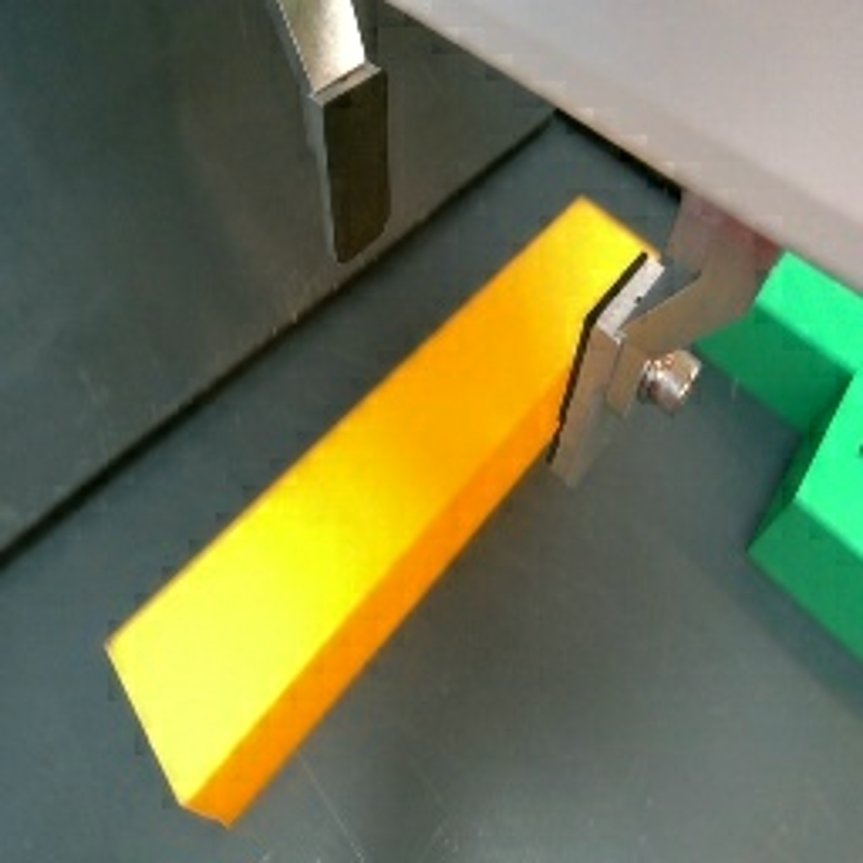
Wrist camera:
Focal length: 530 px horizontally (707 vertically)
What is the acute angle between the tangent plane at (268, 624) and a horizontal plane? 1°
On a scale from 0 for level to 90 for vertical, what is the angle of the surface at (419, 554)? 90°
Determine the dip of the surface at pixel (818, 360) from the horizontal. 86°
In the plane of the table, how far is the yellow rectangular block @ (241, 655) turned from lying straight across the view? 45°
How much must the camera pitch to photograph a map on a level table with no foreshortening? 36°
